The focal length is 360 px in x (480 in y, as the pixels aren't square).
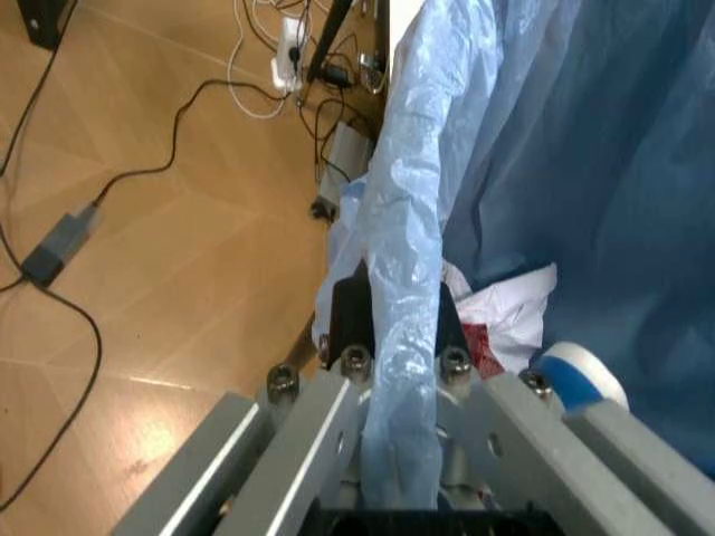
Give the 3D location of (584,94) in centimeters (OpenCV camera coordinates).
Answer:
(11.3, -6.7, 17.7)

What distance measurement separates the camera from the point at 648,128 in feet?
0.553

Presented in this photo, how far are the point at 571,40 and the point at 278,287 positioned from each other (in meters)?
0.896

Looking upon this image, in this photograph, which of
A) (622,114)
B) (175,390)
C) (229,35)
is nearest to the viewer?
(622,114)

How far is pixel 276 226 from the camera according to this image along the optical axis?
105.6 cm

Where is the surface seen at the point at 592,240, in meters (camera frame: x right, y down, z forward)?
(0.137, -0.015, 0.209)

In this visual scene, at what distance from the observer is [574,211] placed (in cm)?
20.8

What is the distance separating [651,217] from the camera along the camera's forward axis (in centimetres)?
18.2

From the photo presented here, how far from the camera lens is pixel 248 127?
1116 millimetres

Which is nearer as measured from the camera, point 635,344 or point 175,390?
point 635,344

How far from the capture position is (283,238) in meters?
1.052

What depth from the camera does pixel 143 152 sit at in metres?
0.963

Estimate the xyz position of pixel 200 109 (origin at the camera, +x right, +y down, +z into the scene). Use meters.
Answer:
(-0.464, -0.370, 1.068)

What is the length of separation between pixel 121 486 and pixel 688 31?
3.089 ft

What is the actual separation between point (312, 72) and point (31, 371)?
941 mm

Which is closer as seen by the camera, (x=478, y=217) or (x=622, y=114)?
(x=622, y=114)

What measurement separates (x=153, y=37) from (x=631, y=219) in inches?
50.36

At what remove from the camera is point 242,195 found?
41.04 inches

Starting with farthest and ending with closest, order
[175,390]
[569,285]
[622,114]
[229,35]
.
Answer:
[229,35] → [175,390] → [569,285] → [622,114]

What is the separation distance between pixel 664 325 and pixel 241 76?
121.7 centimetres

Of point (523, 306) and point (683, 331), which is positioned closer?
point (683, 331)

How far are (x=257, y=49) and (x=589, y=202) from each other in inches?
49.13

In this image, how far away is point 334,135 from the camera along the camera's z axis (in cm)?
119.1
